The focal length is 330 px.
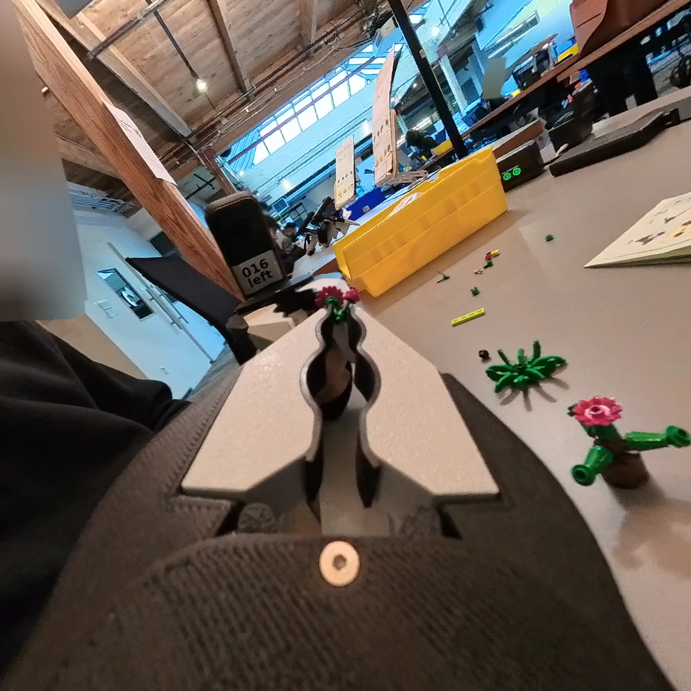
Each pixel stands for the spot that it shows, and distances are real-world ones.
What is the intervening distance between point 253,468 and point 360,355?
4.7 centimetres

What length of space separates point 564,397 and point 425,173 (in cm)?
141.7

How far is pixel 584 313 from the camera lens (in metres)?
0.23

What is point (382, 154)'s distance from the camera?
4.520ft

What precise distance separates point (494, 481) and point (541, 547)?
0.50 inches

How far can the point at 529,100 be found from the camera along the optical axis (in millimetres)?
2140

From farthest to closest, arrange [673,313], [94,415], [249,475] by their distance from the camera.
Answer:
[94,415]
[673,313]
[249,475]

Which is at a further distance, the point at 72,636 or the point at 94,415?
the point at 94,415

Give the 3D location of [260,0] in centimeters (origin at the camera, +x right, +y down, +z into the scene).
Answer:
(-104.0, -419.1, 384.0)

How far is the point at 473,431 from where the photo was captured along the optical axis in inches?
3.05

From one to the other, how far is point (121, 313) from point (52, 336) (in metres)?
4.69

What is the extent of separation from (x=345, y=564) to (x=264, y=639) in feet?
0.05

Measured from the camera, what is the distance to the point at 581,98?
58.8 centimetres

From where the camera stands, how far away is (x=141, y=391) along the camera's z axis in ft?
1.27

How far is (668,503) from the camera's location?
12.4cm

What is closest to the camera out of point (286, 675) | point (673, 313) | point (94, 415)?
point (286, 675)

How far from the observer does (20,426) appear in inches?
8.75

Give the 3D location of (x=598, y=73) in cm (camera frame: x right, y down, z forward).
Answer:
(134.8, -145.6, 172.8)

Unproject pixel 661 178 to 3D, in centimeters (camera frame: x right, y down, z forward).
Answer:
(31.7, -16.8, 32.9)

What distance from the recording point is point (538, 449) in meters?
0.17

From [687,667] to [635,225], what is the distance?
1.028ft

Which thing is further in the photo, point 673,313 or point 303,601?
point 673,313
